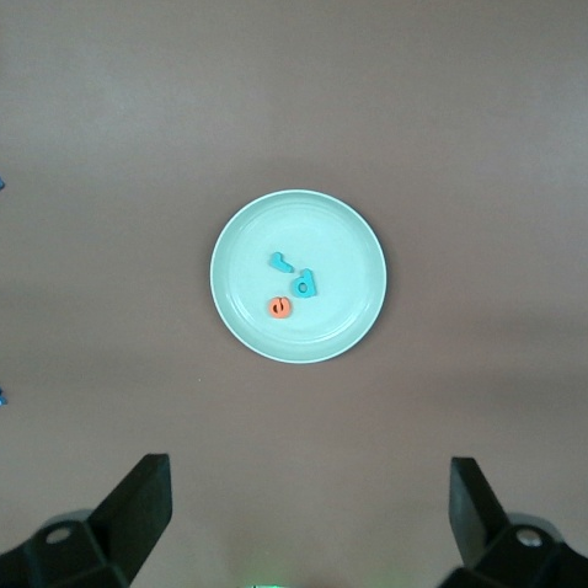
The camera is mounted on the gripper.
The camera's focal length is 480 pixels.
**Question:** How much left-right adjustment before the fingers are lined up with the blue plate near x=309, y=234?
**Answer:** 2.8cm left.

**Question:** If we only count the gripper's forward direction, how far is the blue plate from the fingertips?
**Answer:** Around 39.5cm.

**Question:** Vertically, in the tool's frame, how far is it from the tool tip's line to the blue plate?
**Answer:** 8.4cm up.

